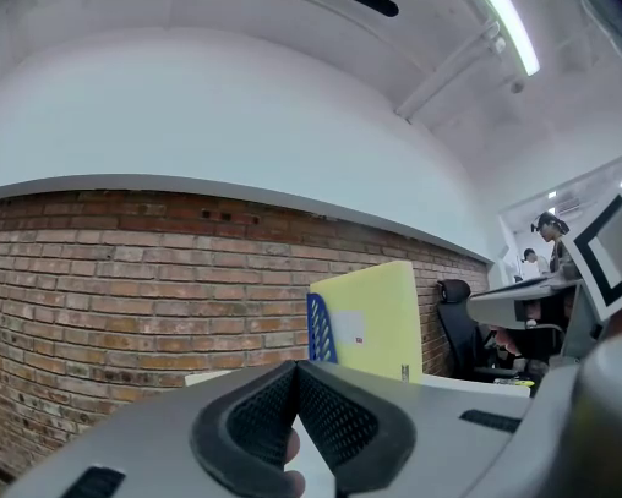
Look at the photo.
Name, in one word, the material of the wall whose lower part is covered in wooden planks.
Brick

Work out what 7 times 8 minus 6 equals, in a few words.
It equals 50.

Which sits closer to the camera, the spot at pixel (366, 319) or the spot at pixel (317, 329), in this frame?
The spot at pixel (366, 319)

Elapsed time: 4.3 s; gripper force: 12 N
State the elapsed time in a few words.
4.3 s

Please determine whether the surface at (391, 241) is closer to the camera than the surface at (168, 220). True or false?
False

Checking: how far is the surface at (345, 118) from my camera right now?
1049 mm

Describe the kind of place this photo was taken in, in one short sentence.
It looks like an indoor office or workspace with desks and people in the background.

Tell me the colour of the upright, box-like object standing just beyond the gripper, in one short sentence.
The upright object is pale yellow.

